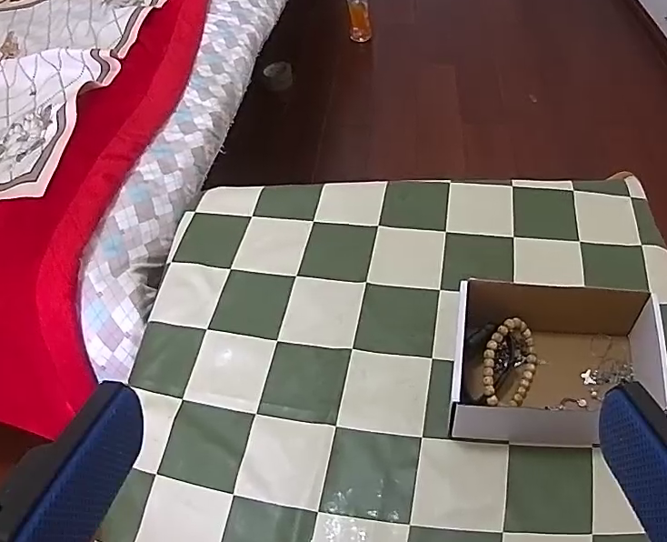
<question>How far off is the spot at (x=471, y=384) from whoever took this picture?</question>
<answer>around 48.6 cm</answer>
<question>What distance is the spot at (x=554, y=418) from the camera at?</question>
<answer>around 40.0 cm</answer>
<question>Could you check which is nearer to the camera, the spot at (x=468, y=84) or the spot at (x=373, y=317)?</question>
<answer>the spot at (x=373, y=317)</answer>
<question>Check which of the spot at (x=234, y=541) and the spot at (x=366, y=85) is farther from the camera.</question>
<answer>the spot at (x=366, y=85)</answer>
